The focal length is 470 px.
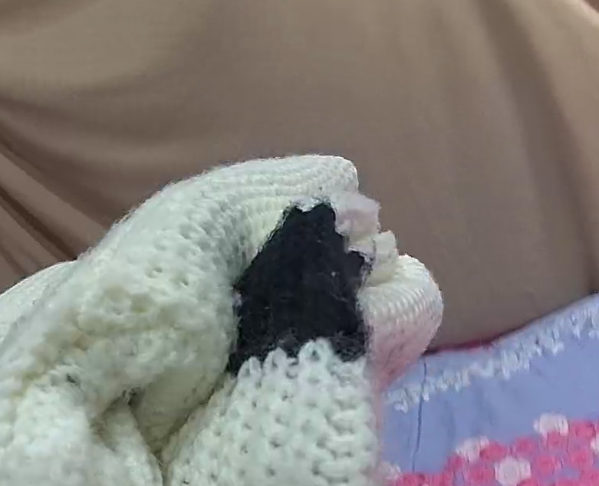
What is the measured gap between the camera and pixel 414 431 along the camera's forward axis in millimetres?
486

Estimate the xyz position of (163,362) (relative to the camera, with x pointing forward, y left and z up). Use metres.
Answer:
(0.066, 0.020, -0.017)

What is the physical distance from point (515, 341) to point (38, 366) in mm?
607

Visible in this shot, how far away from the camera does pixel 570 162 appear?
1.811 feet

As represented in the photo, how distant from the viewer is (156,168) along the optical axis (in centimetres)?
63.2

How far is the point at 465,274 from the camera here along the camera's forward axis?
614 millimetres

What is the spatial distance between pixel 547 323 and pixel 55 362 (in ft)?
2.051

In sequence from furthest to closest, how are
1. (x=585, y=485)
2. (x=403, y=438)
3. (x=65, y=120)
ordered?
(x=65, y=120)
(x=403, y=438)
(x=585, y=485)

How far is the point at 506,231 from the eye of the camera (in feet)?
1.939

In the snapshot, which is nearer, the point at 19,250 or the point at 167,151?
the point at 167,151

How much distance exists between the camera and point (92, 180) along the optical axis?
657 mm

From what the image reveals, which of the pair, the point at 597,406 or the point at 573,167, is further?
the point at 573,167

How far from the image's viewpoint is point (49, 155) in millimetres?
654

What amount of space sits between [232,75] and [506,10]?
1.226ft

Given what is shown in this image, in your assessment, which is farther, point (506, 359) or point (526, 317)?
point (526, 317)

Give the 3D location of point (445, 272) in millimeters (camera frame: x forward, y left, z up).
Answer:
(616, -197, -33)

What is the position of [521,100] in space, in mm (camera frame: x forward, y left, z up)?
(551, -292, 193)

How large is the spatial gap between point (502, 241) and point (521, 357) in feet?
0.508

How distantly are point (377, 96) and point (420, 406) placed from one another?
1.242ft

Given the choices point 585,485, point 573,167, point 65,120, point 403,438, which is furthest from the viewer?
point 65,120

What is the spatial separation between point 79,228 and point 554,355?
699 mm

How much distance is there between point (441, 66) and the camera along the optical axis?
21.89 inches

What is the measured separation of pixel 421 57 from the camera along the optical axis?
557 millimetres
